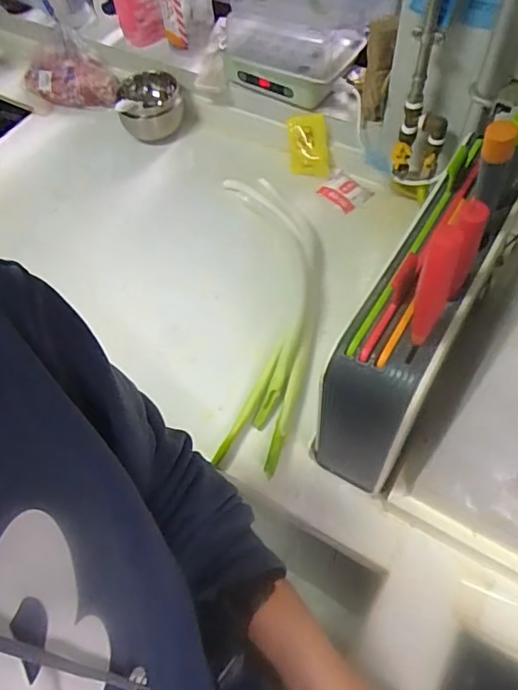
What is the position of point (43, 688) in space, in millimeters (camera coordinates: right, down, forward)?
(-85, 136, 212)

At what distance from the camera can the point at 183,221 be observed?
1003 millimetres

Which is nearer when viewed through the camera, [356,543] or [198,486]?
[198,486]

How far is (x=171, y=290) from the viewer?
2.990 feet

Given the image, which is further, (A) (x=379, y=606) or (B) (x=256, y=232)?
(B) (x=256, y=232)

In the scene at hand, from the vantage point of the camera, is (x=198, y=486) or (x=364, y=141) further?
(x=364, y=141)

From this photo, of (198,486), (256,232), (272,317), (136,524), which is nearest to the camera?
(136,524)

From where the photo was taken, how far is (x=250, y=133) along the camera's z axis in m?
1.03

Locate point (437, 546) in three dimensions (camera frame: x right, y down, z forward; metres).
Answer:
(0.211, 0.238, 0.630)

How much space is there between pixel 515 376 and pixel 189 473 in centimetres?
27.4

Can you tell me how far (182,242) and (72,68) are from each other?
0.46m

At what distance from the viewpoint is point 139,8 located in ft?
3.25

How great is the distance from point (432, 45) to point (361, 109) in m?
0.21

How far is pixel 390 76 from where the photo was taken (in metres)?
0.79

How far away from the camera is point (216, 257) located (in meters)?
0.92

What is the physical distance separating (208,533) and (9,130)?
1.11 m

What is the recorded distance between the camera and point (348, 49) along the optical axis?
2.892 ft

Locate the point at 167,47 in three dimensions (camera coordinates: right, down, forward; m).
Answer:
(-0.183, -0.596, 1.066)

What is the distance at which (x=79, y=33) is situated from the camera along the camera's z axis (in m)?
1.09

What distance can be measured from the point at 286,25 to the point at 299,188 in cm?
26.3

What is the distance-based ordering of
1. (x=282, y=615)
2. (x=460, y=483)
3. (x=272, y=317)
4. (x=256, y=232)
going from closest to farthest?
(x=282, y=615), (x=460, y=483), (x=272, y=317), (x=256, y=232)

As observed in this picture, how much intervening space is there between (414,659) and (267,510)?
229mm

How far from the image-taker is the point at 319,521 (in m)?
0.66
